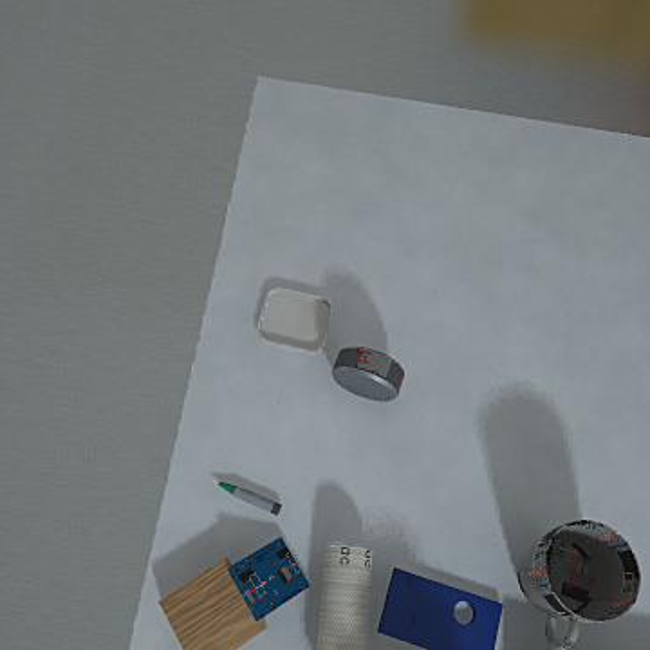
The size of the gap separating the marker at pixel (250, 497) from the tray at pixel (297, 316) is 18.3 cm.
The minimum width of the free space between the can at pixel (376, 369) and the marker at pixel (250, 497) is 16.1 cm.
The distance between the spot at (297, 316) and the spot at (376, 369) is 15.6 cm.
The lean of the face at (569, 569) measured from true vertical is 90 deg.
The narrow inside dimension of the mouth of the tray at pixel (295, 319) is 7.4 cm.
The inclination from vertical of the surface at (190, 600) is 90 deg.
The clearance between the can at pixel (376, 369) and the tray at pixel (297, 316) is 3.1 cm.
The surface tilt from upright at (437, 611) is 90 deg.
